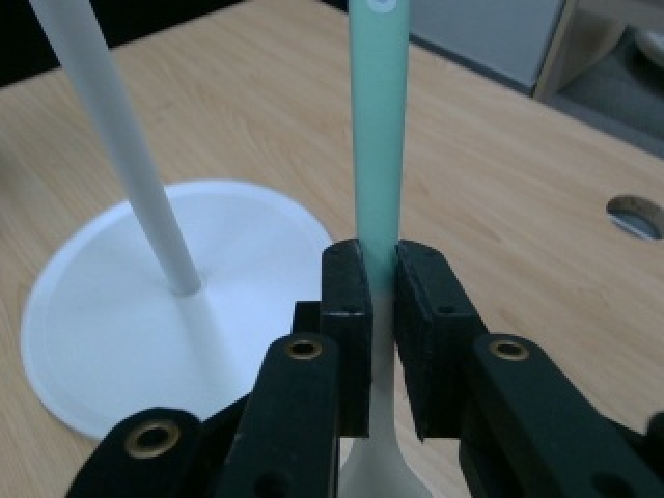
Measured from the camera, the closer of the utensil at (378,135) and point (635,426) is the utensil at (378,135).
